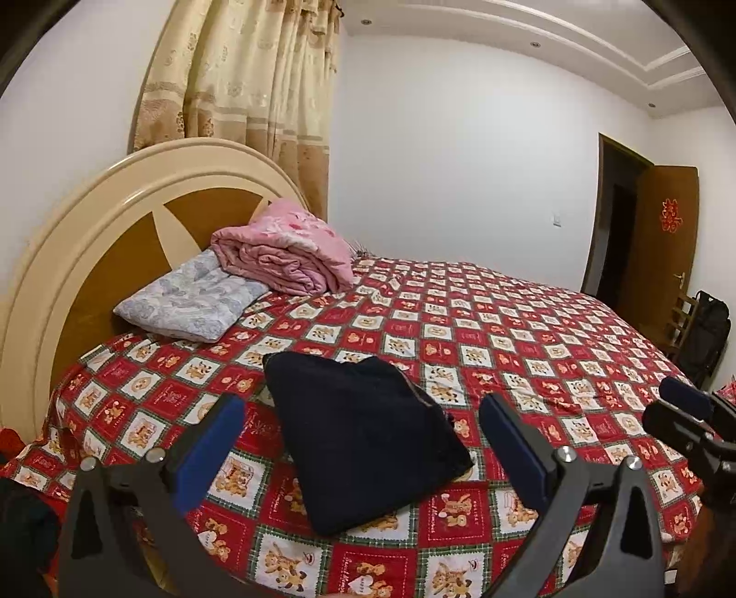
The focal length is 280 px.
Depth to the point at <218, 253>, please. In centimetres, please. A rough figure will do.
~85 centimeters
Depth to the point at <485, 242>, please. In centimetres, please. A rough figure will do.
~215 centimeters
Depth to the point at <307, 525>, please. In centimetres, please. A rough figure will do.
~24 centimeters
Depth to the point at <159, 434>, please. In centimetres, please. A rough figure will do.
~31 centimeters
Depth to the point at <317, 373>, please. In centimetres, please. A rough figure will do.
~39 centimeters
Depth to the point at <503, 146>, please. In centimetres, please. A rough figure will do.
~182 centimeters
